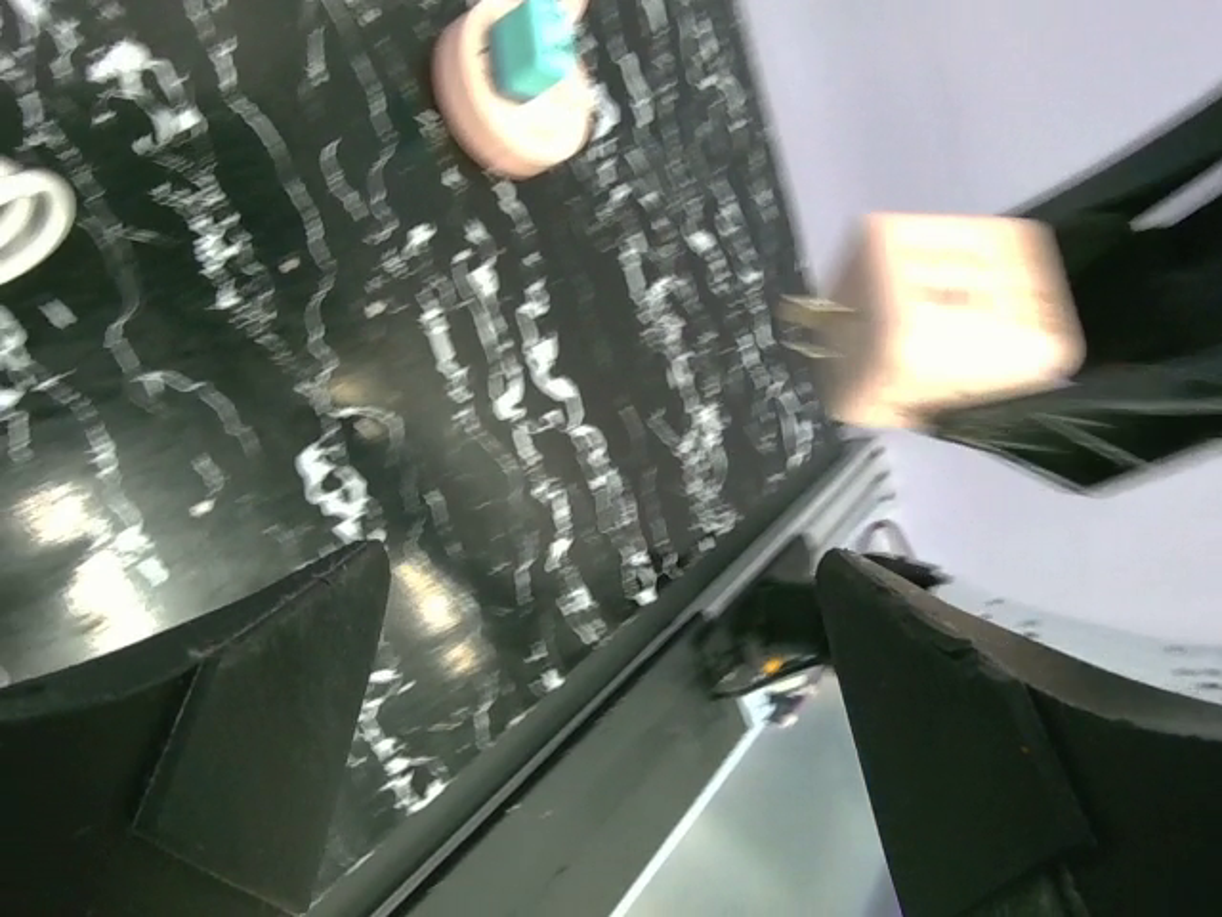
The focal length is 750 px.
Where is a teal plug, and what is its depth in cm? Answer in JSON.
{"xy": [531, 46], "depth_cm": 40.7}
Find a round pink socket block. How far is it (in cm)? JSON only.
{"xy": [516, 138], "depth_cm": 44.7}
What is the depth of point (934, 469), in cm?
84.7
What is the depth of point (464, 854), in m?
0.42
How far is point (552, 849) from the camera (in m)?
0.46
